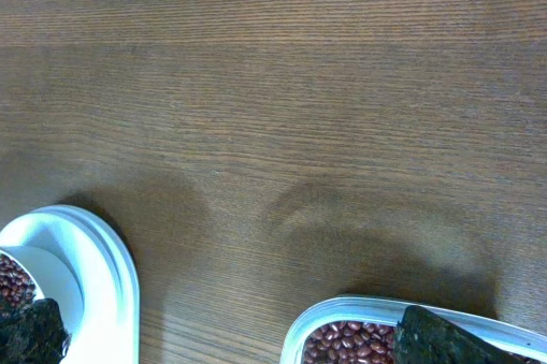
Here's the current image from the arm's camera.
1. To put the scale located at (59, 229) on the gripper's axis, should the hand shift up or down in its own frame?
down
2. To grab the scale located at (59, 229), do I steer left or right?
left
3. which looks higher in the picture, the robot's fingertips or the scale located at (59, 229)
the scale located at (59, 229)
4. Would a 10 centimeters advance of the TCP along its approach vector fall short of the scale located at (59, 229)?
yes
